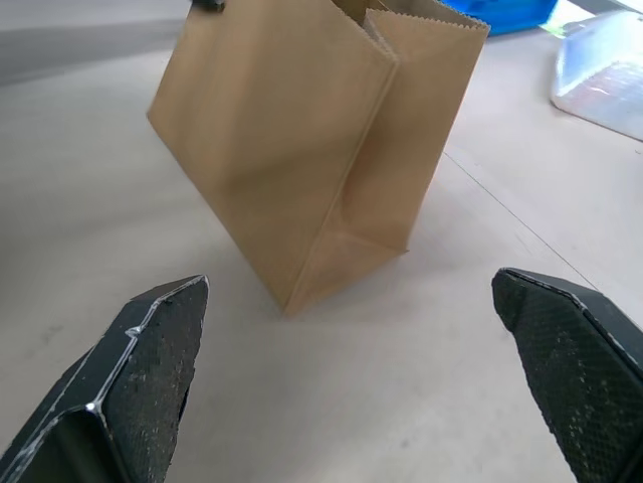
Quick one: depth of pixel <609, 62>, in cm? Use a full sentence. Relative to the camera, pixel <609, 62> sits at a depth of 43.7 centimetres.
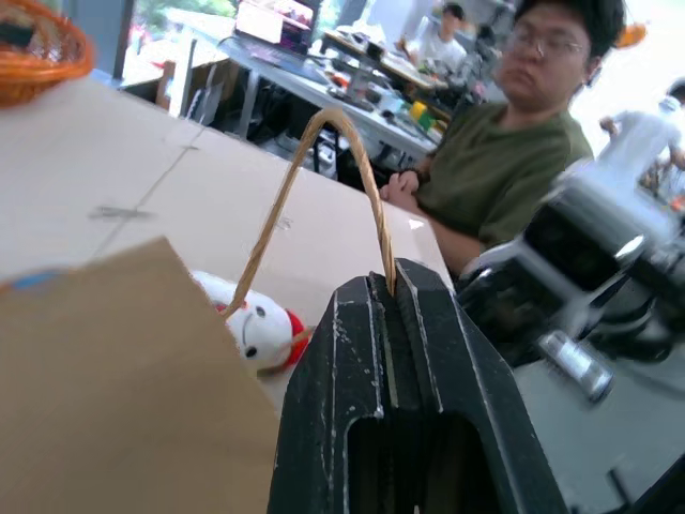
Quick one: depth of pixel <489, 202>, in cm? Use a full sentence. Relative to the camera, pixel <489, 202> sits at a depth of 89.7 centimetres.
